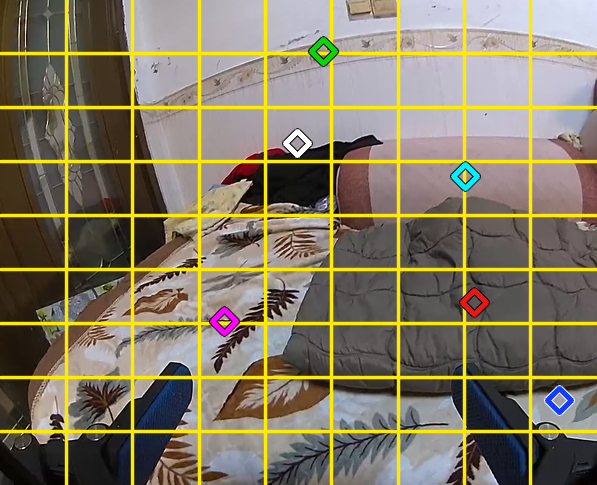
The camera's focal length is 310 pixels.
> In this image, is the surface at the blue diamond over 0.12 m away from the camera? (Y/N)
Y
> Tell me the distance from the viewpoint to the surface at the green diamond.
0.946 m
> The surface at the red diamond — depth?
0.299 m
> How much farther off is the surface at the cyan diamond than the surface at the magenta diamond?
0.182 m
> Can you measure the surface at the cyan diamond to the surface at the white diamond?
0.633 m
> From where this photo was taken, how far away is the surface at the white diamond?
1.126 m
